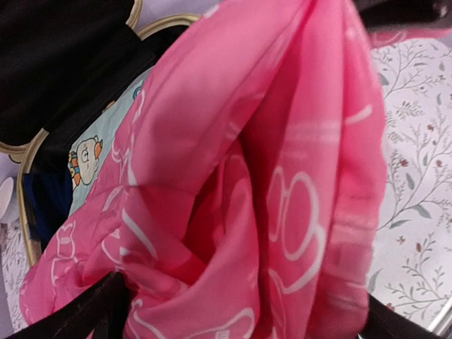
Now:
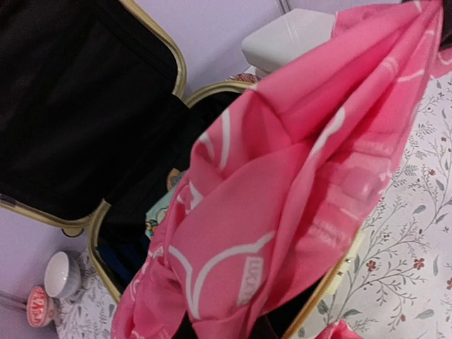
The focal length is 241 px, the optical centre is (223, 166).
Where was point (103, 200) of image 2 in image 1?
[42, 128]
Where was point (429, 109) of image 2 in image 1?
[421, 88]
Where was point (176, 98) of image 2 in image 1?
[127, 28]
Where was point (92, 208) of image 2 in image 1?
[32, 135]
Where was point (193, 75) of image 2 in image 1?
[161, 8]
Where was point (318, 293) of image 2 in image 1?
hidden
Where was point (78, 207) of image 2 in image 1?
[21, 133]
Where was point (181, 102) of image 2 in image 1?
[133, 33]
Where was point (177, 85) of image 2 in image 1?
[132, 15]
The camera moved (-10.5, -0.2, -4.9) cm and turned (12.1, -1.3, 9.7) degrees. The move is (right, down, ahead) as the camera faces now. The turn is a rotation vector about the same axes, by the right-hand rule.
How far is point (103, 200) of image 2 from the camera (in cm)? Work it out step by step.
In image 1: (42, 128)
Lens distortion: too large to triangulate
Depth by eye ~ 42.6 cm
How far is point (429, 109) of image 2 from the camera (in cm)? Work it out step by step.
In image 1: (421, 88)
Lens distortion: too large to triangulate
Depth by eye ~ 35.1 cm
